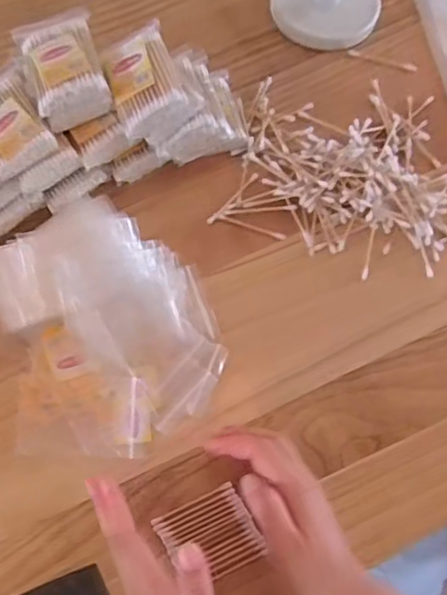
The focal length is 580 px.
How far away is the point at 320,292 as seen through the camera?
1.754ft

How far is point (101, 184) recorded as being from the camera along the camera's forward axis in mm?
561

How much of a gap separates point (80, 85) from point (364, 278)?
0.288 m

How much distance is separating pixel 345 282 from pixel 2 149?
0.311m

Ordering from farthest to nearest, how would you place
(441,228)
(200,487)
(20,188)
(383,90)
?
(383,90), (441,228), (20,188), (200,487)

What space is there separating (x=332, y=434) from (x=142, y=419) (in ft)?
0.523

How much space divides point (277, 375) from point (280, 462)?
0.349 ft

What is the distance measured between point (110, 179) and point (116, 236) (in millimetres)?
82

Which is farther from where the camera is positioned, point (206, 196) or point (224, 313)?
point (206, 196)

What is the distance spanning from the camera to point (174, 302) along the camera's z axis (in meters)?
0.509

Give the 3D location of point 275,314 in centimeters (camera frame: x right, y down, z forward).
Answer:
(4.6, 1.7, 52.3)

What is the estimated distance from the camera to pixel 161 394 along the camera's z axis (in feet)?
1.589

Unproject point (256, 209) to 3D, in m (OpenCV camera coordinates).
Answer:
(0.031, -0.077, 0.569)

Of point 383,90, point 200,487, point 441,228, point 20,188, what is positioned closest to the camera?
point 200,487

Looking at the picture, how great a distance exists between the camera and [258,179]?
22.96 inches

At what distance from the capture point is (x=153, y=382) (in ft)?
1.597

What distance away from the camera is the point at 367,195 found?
0.560m

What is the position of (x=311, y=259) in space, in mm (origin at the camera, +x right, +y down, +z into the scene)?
(80, -31, 551)

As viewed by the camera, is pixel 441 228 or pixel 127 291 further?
pixel 441 228

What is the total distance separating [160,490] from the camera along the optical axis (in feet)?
1.481

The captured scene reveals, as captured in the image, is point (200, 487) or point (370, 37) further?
point (370, 37)

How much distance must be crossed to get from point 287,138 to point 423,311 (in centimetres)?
21.4

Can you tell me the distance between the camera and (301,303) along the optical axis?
529mm
